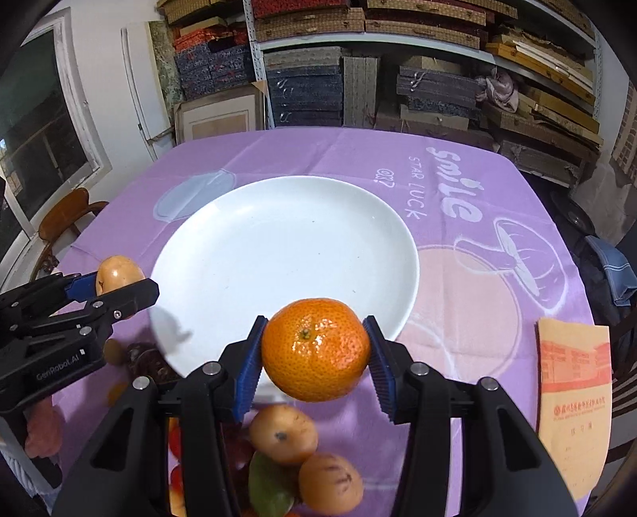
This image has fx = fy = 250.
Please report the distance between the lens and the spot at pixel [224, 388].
About 6.5 centimeters
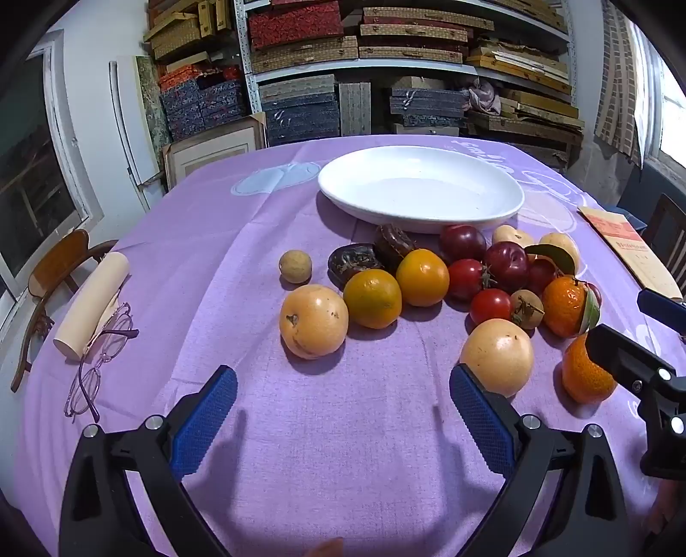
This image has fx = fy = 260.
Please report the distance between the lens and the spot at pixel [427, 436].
About 12.0 centimeters
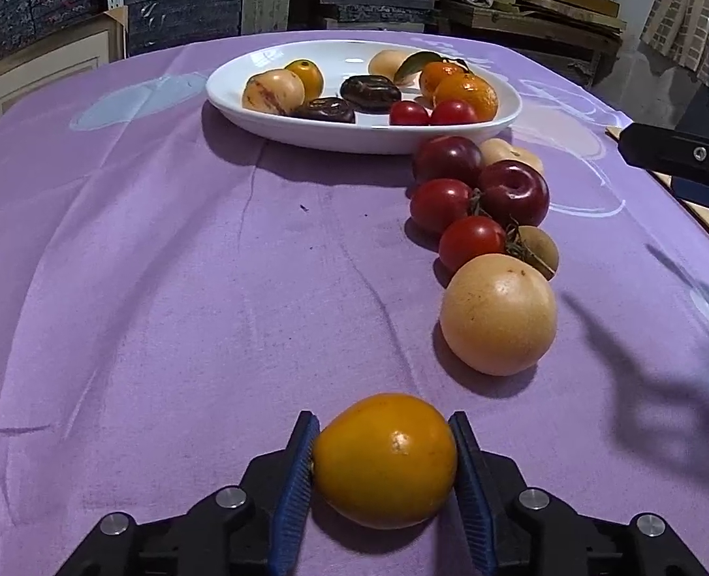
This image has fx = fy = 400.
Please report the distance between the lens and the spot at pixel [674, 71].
About 101.4 centimeters
